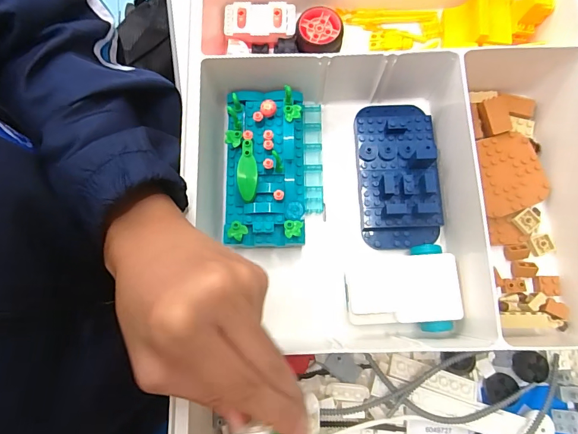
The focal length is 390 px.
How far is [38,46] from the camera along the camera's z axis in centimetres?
26.0

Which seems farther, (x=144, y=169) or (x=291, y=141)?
(x=291, y=141)

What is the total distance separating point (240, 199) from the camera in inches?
12.13

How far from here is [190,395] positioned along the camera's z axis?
185mm

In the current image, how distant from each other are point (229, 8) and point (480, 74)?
8.76 inches

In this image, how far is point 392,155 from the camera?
0.316 m

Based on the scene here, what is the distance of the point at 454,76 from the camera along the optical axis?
0.316 metres

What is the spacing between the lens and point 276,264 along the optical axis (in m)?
0.317

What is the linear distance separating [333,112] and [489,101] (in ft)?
0.417

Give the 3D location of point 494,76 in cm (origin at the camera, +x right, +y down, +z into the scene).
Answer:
(16.8, -11.4, 31.4)

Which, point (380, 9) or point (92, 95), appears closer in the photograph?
point (92, 95)

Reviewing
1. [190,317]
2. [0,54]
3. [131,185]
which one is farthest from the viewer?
[0,54]

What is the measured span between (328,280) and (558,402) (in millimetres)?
190

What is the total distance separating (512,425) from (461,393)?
4.1 cm

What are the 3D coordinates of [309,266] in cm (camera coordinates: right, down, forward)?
(1.7, 4.0, 31.6)

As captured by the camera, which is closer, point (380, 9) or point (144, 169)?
point (144, 169)

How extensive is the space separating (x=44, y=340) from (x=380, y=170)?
25.2cm

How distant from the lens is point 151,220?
21.8 cm

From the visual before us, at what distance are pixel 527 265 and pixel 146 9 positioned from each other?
0.680 m

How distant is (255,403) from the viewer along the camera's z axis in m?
0.170

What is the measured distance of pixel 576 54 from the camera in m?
0.280

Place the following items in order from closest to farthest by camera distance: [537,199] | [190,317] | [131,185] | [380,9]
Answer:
[190,317] < [131,185] < [537,199] < [380,9]

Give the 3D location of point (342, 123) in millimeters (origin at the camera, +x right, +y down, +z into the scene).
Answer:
(47, -83, 342)
